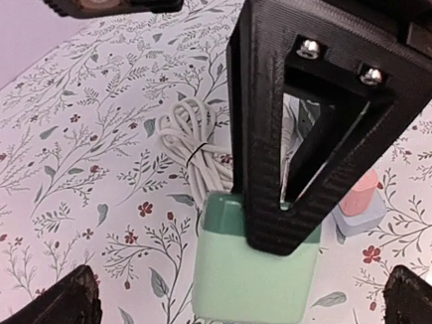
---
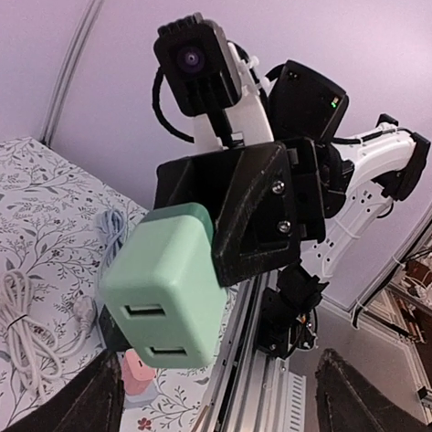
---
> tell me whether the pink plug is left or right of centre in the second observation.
left
